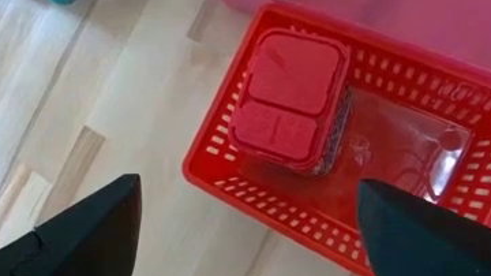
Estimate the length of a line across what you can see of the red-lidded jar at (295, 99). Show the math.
Real size: about 6.4 cm
Edges: (276, 163), (315, 36)
Size in the image = sqrt((315 - 276)^2 + (163 - 36)^2) = 133 px
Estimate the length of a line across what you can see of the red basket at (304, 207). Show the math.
Real size: about 11.3 cm
Edges: (312, 248), (410, 47)
Size in the image = sqrt((410 - 312)^2 + (248 - 47)^2) = 224 px
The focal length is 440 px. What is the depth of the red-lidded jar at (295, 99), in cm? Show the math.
Distance from the camera = focal length * real size / size in the image = 440 * 6.4 / 133 = 21.2 cm
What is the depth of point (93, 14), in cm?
36.3
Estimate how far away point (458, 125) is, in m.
0.259
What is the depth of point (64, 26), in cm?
37.0
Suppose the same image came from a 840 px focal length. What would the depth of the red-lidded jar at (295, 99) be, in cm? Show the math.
Distance from the camera = focal length * real size / size in the image = 840 * 6.4 / 133 = 40.4 cm
